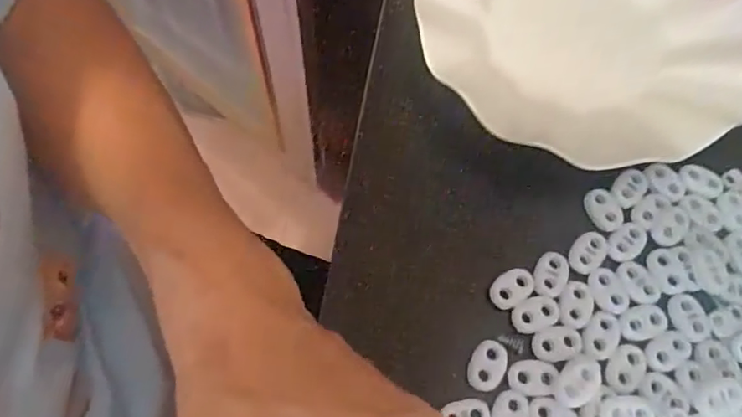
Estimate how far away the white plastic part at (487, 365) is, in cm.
24.8
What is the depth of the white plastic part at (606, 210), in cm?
28.2
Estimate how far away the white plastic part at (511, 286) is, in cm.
26.5
